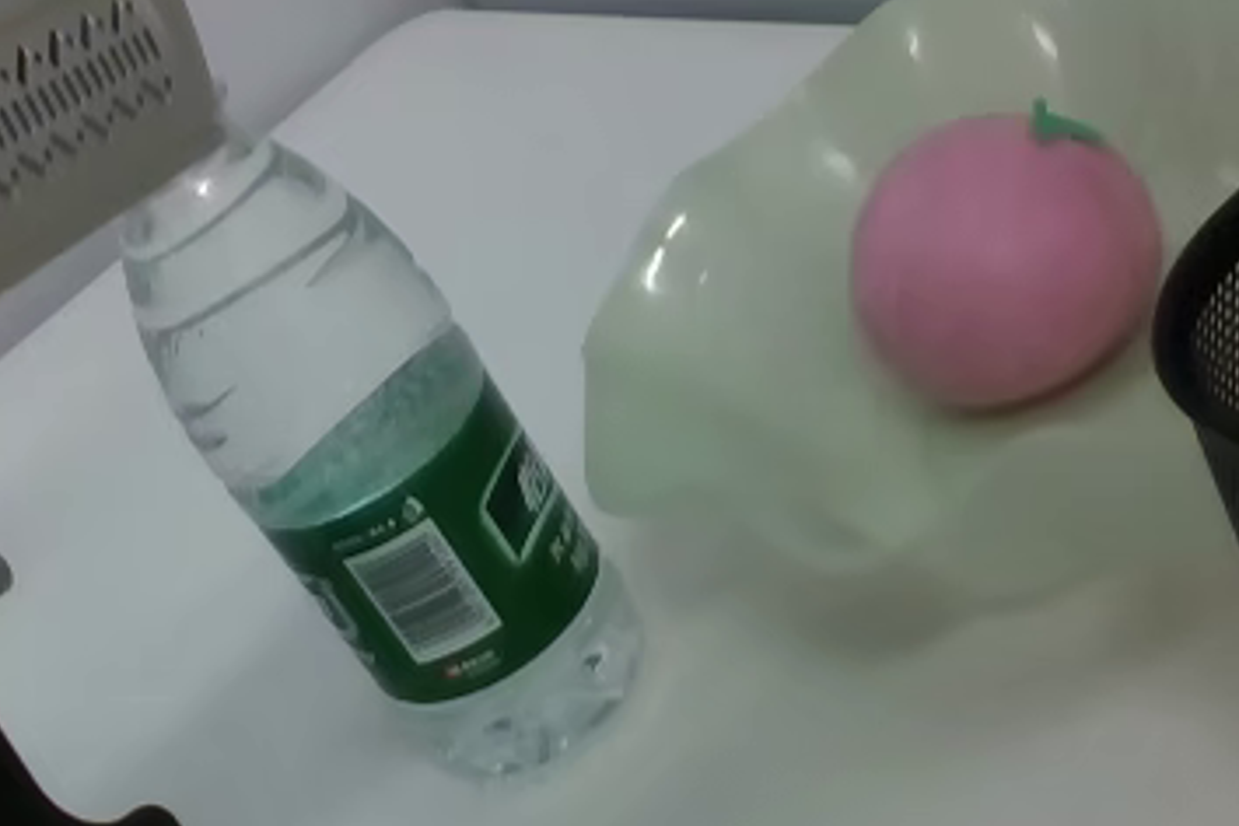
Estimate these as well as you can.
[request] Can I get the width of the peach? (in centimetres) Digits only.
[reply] 6.5
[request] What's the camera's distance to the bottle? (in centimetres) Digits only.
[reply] 42.7
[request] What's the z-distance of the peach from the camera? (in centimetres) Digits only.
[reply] 44.3
